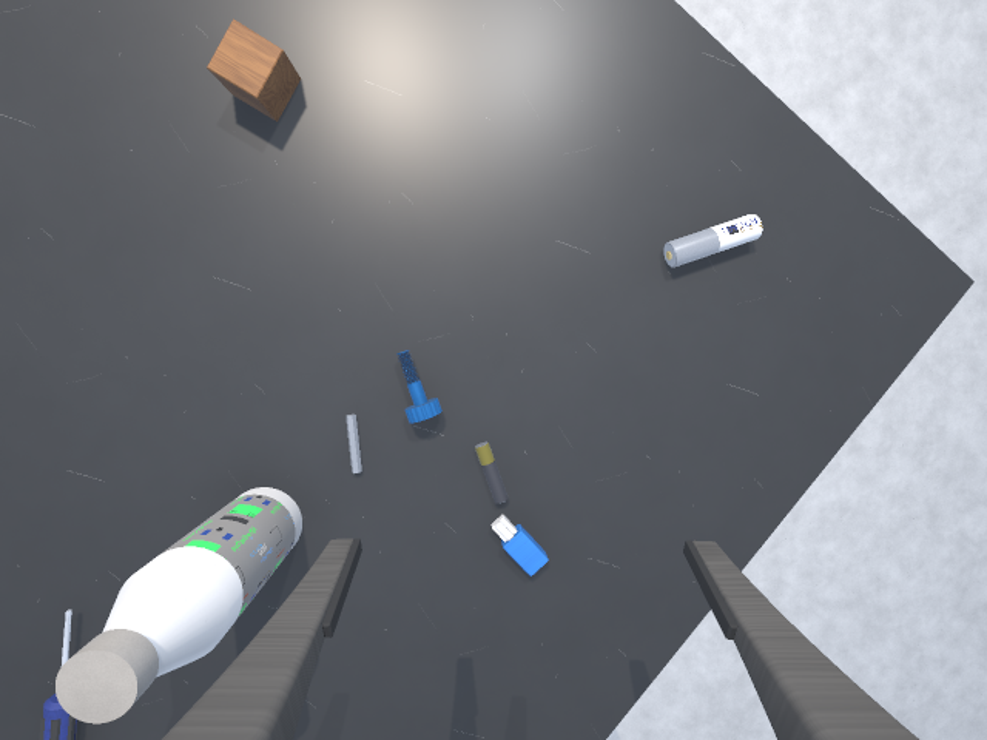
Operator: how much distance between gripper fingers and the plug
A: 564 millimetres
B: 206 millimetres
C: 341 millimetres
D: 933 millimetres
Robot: B
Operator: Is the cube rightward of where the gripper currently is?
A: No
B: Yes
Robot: A
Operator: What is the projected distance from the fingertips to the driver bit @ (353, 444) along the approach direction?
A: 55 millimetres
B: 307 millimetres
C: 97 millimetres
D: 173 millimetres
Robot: D
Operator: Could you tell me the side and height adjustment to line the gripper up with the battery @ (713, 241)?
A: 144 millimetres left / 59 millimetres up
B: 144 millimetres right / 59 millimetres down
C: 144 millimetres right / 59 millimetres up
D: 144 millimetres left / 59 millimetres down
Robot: C
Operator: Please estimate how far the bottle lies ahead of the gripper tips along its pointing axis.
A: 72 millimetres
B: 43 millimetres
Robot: B
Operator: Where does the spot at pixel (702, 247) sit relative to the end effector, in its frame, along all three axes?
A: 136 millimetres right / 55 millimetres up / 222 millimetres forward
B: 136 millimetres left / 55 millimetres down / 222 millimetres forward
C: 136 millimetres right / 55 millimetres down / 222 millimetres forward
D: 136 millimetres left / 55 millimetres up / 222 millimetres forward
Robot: A
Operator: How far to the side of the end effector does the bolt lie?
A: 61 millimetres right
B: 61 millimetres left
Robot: B
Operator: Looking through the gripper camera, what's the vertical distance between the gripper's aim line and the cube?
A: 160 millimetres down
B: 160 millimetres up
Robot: B
